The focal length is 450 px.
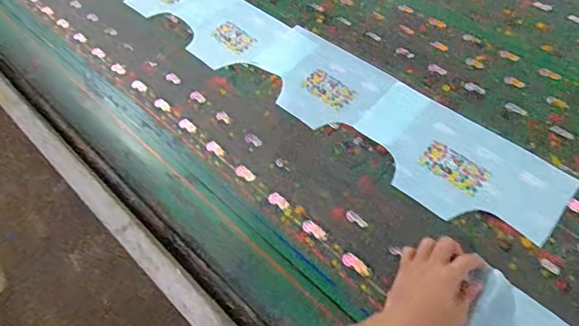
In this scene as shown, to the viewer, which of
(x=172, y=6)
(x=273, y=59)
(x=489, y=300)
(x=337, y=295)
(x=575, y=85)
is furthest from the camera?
(x=172, y=6)

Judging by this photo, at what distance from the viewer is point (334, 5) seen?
0.911 metres

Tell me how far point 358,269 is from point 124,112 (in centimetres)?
52.5

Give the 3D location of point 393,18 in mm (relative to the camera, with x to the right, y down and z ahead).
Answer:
(205, -287, 852)

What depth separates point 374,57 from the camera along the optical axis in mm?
805

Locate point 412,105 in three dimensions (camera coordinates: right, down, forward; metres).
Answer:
(0.205, -0.096, 0.722)

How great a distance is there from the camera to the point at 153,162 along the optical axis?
31.16 inches

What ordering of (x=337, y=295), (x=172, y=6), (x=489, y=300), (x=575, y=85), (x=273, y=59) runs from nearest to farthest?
(x=489, y=300), (x=337, y=295), (x=575, y=85), (x=273, y=59), (x=172, y=6)

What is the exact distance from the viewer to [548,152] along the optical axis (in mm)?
623

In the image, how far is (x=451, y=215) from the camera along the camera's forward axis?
2.012 ft

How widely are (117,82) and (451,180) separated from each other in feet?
2.140

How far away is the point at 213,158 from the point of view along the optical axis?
756 millimetres

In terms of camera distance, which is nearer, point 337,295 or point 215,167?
point 337,295

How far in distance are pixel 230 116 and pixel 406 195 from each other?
336 mm

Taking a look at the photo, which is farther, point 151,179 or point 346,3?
point 346,3

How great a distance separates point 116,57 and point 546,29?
0.853 meters

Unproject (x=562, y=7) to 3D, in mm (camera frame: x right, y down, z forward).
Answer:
(524, -299, 775)

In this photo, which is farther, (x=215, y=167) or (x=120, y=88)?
(x=120, y=88)

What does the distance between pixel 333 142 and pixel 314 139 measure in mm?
31

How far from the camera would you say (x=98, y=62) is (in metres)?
0.963

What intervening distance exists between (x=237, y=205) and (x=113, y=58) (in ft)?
1.549

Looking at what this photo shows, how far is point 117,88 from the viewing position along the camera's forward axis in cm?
91.7

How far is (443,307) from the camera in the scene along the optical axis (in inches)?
20.22
